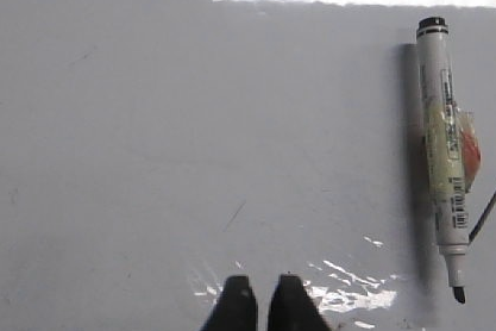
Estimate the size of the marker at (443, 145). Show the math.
True size ≈ 13.6 cm
Opposite edges: (431, 17), (458, 300)
Apparent size = √((458 − 431)² + (300 − 17)²) = 284 px
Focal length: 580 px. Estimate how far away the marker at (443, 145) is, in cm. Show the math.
Distance = focal length × true size ÷ apparent size = 580 × 13.6 ÷ 284 = 27.8 cm
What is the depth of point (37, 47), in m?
0.268
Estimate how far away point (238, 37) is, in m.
0.286
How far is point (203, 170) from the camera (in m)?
0.276
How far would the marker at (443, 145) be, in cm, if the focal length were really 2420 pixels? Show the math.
Distance = focal length × true size ÷ apparent size = 2420 × 13.6 ÷ 284 = 115.9 cm
